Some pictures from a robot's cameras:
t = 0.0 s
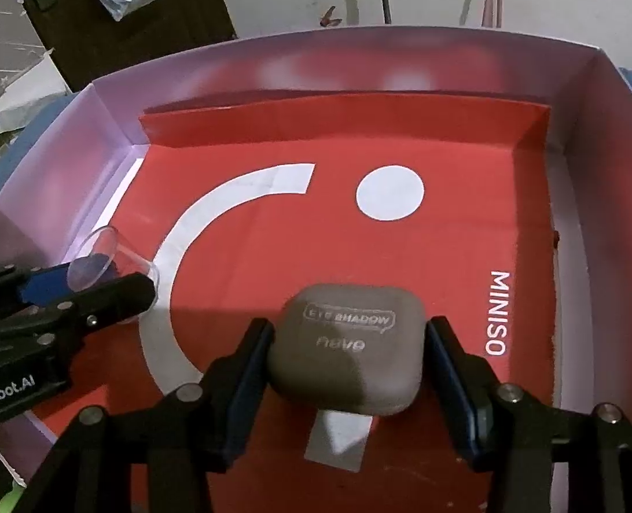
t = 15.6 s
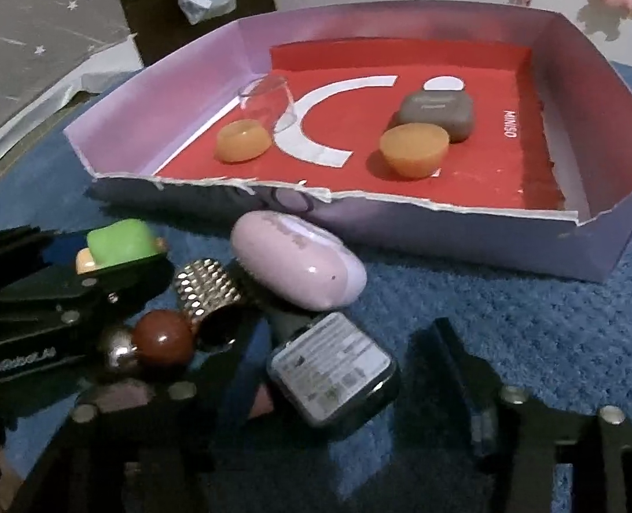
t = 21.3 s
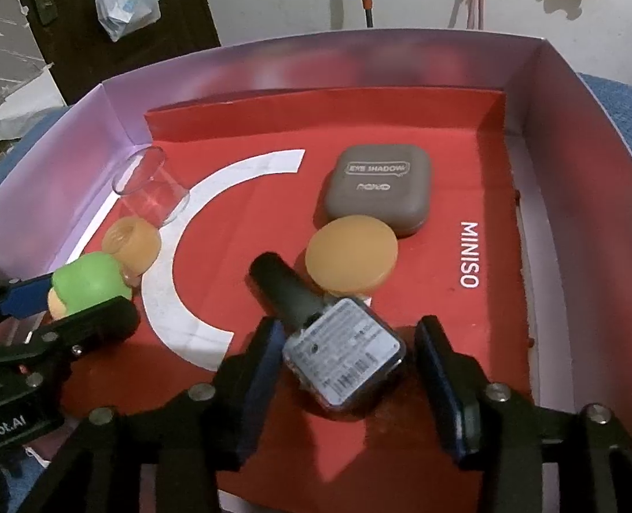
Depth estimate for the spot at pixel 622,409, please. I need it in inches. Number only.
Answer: 2.6
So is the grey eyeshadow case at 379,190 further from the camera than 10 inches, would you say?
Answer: no
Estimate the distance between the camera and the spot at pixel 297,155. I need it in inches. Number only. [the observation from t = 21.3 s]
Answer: 8.2
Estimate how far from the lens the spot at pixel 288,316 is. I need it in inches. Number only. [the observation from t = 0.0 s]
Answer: 4.5
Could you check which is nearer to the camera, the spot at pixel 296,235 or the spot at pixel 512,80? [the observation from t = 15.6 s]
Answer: spot at pixel 296,235
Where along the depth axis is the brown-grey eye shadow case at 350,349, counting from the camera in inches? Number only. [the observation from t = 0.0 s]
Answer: 4.1
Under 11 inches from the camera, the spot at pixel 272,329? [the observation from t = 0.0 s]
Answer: yes
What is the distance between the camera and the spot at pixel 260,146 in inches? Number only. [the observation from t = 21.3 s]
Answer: 8.7
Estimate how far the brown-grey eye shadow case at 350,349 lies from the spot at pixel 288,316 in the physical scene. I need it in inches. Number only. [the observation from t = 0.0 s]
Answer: 0.9
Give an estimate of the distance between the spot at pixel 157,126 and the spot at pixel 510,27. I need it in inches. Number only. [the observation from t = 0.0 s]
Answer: 50.6
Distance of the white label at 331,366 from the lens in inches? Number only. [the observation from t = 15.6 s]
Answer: 4.2
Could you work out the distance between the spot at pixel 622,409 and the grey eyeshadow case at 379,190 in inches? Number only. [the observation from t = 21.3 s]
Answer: 5.1
